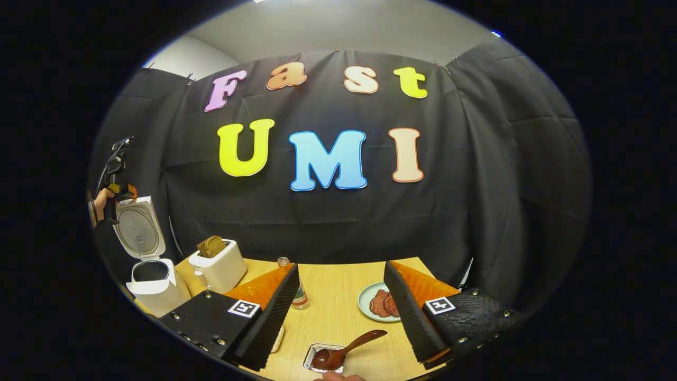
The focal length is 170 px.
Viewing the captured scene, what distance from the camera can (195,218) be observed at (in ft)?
2.232

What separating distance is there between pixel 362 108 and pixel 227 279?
3.233ft

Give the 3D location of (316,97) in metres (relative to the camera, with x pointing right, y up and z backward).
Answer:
(-0.115, 0.530, -0.692)

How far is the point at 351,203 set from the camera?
73.1cm

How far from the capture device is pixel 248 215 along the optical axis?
0.707m

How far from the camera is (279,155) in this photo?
0.699 m

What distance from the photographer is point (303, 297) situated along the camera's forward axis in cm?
37.7

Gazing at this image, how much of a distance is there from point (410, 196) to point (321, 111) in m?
0.607

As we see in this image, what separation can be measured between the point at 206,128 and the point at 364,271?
1.106 meters

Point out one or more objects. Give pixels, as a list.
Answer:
- small tray (310, 359)
- wooden spoon (340, 355)

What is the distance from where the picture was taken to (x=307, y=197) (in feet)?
2.358

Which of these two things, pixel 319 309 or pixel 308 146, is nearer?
pixel 319 309

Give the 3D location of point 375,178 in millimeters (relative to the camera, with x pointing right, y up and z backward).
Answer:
(157, 76, -732)

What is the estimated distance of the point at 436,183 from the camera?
740mm

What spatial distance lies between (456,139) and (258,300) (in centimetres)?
102.1

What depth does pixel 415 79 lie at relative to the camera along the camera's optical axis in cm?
71.9

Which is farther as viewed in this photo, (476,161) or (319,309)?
(476,161)
